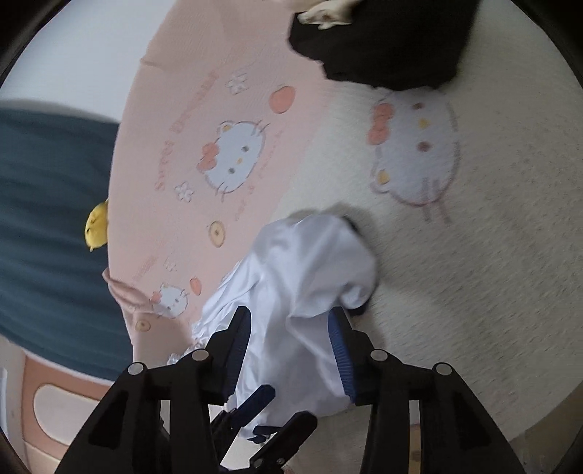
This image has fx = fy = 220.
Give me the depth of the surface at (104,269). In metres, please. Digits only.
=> 0.716
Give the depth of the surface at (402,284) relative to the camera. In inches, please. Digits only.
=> 6.0
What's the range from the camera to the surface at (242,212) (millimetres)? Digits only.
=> 488
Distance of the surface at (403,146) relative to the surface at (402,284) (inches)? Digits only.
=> 4.7
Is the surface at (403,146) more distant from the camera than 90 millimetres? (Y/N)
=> Y
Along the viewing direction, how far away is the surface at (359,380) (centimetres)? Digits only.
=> 7.0
